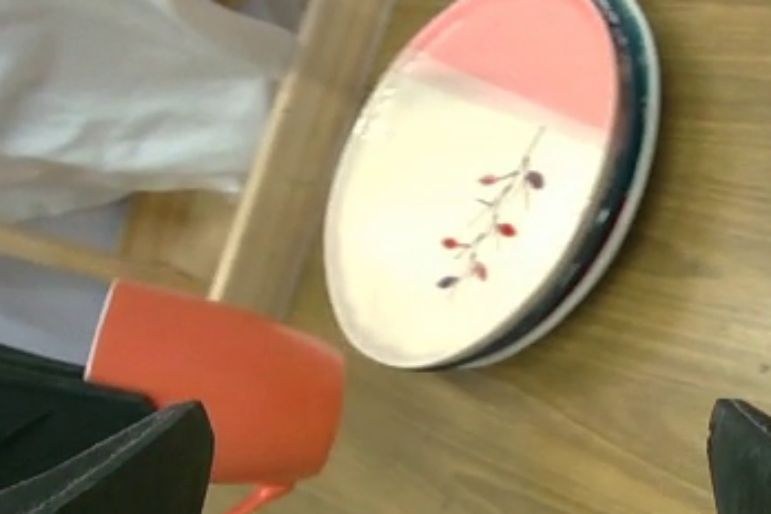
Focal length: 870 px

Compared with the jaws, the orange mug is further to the left in the image.
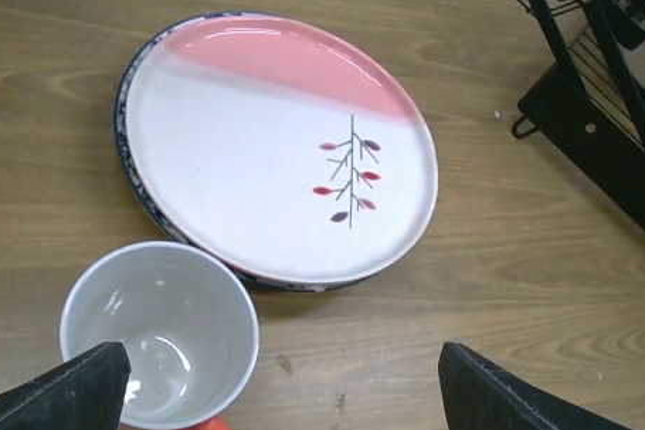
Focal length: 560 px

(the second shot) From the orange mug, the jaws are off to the right as seen in the photo.
